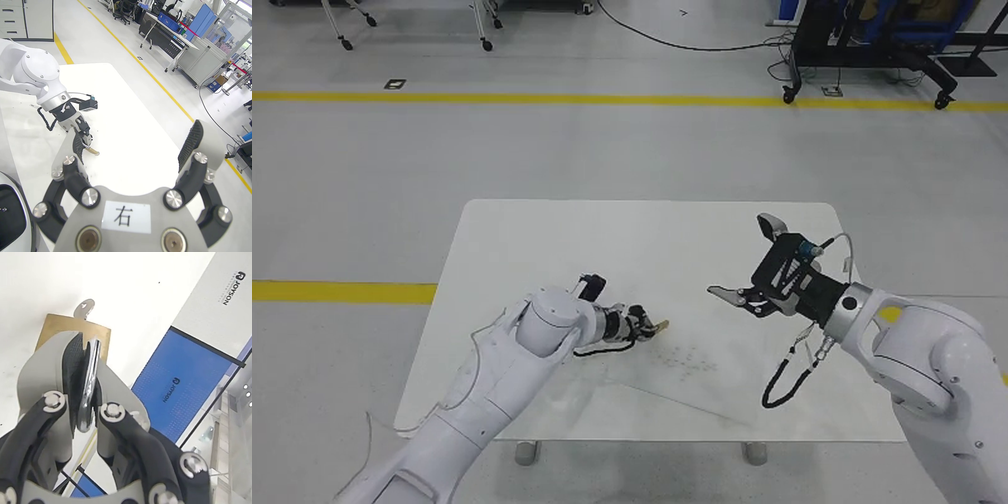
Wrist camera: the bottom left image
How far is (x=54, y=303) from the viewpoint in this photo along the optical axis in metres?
0.150

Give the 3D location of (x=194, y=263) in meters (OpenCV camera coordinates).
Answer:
(0.127, -0.212, 0.418)

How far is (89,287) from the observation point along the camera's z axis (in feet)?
0.574

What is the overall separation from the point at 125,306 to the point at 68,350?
0.168m

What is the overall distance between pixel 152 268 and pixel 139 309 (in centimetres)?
6.2

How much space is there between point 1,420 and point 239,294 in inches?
119.32

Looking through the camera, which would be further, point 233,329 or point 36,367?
point 233,329

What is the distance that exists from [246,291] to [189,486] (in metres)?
3.067

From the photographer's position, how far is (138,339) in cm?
40.5

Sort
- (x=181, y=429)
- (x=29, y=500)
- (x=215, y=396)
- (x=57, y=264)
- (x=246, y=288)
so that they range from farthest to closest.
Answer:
(x=181, y=429) → (x=215, y=396) → (x=246, y=288) → (x=57, y=264) → (x=29, y=500)

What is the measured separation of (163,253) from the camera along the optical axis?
0.877 feet

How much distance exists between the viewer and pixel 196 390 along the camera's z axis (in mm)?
3150

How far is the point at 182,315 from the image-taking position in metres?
2.998

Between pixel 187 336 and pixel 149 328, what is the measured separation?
108.23 inches

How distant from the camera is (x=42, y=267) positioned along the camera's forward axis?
12.0 cm

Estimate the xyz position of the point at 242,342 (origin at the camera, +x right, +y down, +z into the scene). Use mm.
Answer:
(1351, -420, 2801)

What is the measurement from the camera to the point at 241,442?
676.4cm

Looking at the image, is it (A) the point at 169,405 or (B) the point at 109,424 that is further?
(A) the point at 169,405

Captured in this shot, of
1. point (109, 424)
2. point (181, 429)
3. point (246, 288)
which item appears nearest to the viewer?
point (109, 424)

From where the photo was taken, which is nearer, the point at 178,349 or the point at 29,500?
the point at 29,500

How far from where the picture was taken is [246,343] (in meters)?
2.790

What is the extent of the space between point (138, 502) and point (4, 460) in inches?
1.65

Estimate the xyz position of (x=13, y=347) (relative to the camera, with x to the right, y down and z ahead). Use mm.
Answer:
(-75, -20, 141)
